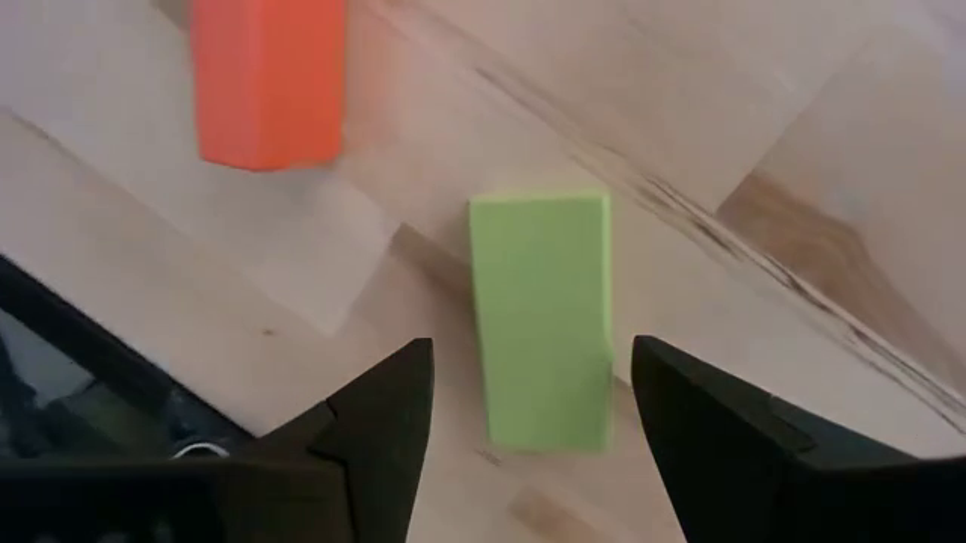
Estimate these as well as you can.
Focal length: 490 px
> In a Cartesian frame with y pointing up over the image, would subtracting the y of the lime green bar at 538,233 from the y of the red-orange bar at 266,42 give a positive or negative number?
positive
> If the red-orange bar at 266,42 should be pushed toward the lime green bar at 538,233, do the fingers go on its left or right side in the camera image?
left
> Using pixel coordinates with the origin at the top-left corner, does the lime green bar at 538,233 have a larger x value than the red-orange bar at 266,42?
yes
